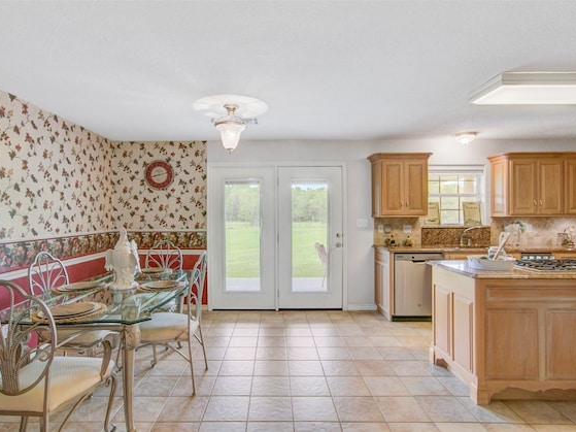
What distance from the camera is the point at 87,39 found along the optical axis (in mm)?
2011

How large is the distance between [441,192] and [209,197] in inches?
124

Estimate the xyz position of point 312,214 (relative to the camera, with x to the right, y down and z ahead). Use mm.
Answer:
(324, -14, 4833)

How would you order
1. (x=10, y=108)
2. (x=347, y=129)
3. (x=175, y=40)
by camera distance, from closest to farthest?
1. (x=175, y=40)
2. (x=10, y=108)
3. (x=347, y=129)

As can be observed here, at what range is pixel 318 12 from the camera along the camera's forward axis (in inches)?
70.7

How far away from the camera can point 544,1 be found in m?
1.74

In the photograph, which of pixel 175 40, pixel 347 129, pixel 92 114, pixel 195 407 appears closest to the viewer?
pixel 175 40

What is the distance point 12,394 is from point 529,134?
5.51 m

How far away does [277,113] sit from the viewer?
3.52m

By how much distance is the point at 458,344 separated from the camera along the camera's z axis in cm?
278

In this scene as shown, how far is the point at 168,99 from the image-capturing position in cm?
303

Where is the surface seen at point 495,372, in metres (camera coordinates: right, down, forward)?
(1.41, 1.07, 2.53)

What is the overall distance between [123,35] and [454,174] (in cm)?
444

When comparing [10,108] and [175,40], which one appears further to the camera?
[10,108]

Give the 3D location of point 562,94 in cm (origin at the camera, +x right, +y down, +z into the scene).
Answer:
(219, -98, 299)

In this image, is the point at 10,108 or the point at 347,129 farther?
the point at 347,129

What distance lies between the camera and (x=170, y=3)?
5.57ft

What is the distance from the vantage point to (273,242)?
480cm

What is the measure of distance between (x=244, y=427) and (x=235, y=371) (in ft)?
2.57

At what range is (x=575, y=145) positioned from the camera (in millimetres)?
4934

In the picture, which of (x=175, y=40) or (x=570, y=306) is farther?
(x=570, y=306)

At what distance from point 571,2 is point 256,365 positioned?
3.09 m

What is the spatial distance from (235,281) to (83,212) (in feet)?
6.64
